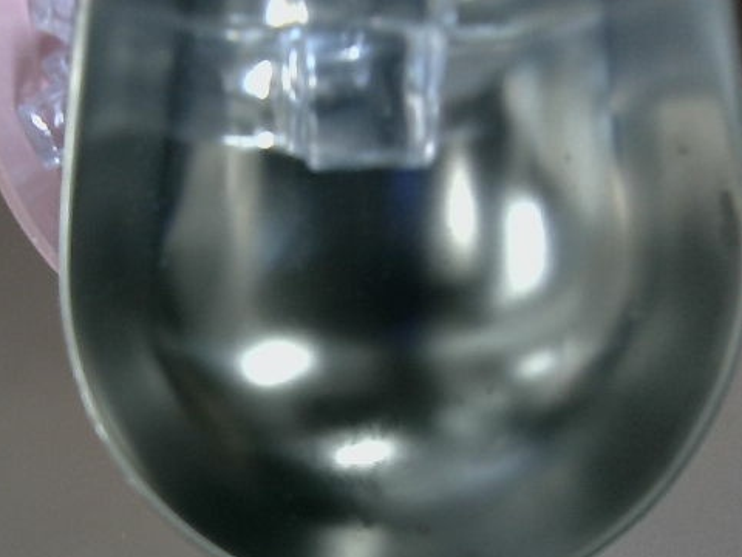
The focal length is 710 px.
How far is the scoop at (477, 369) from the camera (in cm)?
15.2
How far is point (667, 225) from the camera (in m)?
0.163
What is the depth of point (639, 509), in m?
0.144
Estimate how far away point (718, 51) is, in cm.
16.6
